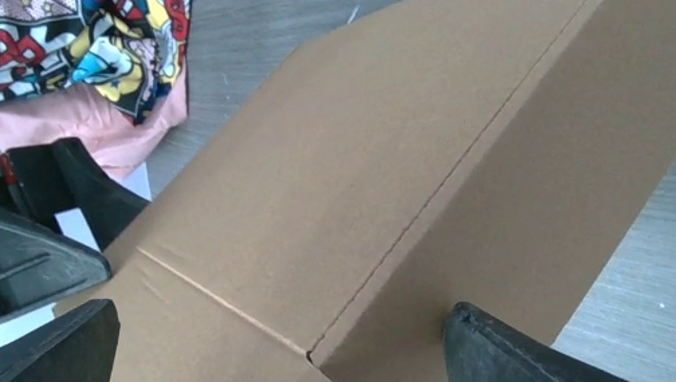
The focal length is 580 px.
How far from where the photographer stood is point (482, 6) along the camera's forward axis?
22.9 cm

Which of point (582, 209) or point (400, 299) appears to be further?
point (582, 209)

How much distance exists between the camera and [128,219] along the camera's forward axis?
386 millimetres

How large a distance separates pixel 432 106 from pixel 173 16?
0.48 m

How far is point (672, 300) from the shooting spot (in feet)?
0.95

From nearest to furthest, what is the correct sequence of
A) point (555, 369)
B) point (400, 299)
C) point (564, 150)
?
point (555, 369) → point (400, 299) → point (564, 150)

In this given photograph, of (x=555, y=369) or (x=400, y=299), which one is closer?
(x=555, y=369)

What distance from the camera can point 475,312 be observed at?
131mm

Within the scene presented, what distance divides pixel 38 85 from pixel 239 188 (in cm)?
49.9

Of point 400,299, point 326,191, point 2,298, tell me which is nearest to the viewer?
point 400,299

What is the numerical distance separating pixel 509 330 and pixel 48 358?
0.293 ft

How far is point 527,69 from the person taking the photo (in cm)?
16.9

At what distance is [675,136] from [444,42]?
8.4 centimetres

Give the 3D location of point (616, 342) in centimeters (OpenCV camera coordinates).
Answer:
(14.7, 8.1, 31.4)

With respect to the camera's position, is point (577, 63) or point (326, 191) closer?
point (577, 63)

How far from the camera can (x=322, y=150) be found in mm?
228

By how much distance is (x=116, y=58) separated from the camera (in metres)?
0.67

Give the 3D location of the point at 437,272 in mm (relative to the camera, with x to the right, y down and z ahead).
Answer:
(25, 21, 148)

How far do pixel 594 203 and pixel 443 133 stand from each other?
0.159 feet

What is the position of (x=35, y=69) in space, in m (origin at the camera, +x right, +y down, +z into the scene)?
(-0.337, -0.136, 0.629)

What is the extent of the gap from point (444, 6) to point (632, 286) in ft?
0.56

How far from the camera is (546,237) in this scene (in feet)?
0.55

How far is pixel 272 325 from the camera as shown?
156 mm
